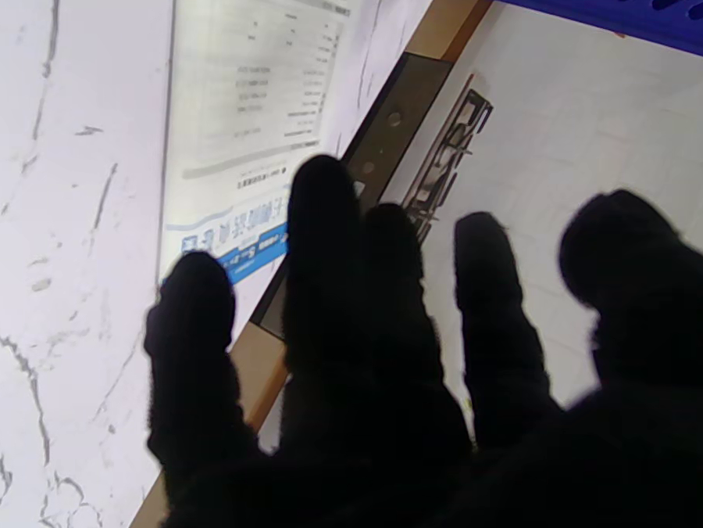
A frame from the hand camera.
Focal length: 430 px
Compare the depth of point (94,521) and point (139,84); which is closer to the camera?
Point (139,84) sits closer.

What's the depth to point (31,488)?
Point (31,488) sits about 11.4 inches away.

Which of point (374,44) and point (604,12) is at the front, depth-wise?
Point (604,12) is closest.

